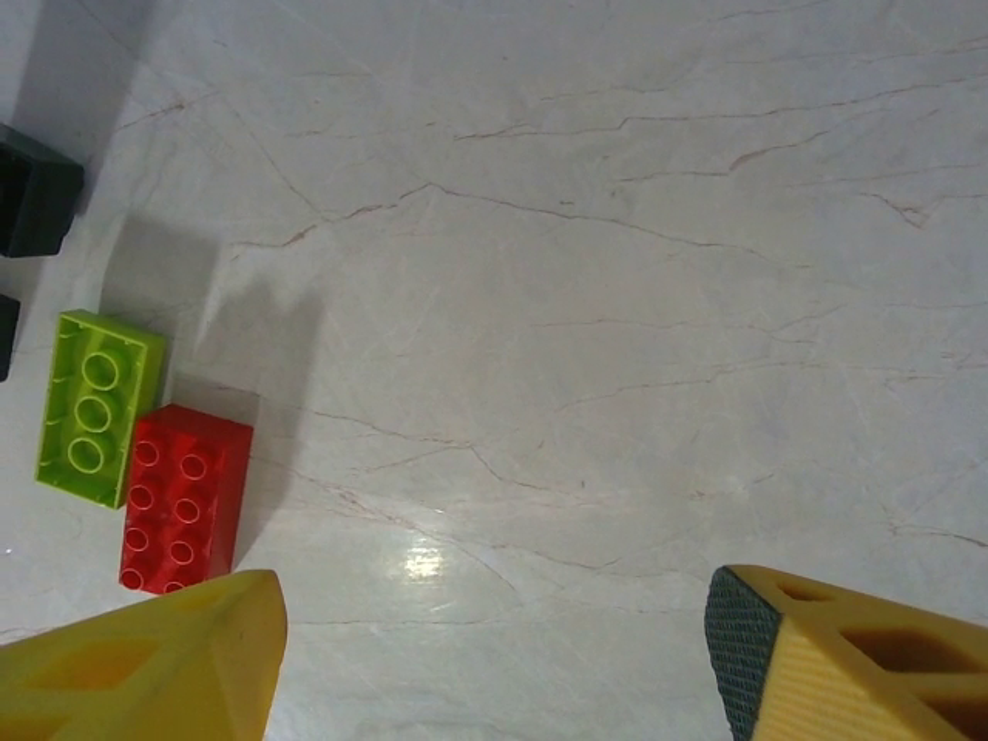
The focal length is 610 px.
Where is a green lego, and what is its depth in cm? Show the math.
Pixel: (108, 362)
Edges: (84, 498), (114, 319)
Span in the image = √((114 − 84)² + (498 − 319)²) = 181 px
True span ≈ 6.5 cm
Depth = focal length × true span ÷ span in the image = 610 × 6.5 ÷ 181 = 21.9 cm
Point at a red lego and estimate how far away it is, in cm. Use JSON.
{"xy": [190, 459], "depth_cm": 19.5}
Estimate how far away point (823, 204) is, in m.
0.178
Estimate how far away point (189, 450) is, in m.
0.194
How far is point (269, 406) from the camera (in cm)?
21.0
